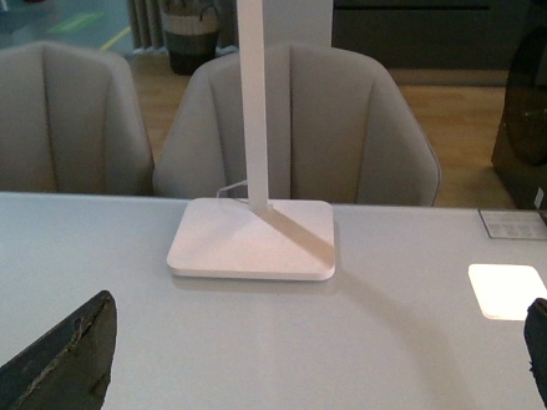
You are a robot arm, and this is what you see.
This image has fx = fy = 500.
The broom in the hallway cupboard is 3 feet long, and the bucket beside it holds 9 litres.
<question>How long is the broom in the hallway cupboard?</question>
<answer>The broom is 3 feet long.</answer>
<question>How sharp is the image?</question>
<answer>The image is a little soft and grainy, but the main objects are still easy to make out.</answer>
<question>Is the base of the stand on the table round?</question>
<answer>No, the base of the stand is rectangular with rounded corners.</answer>
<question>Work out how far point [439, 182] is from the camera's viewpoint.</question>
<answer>Approximately 34.0 inches</answer>
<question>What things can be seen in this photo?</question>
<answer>A table, padded chairs, a white stand, a pale flat card-like item, a basket and dark gripper fingers.</answer>
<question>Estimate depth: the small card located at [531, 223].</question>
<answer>Approximately 28.8 inches</answer>
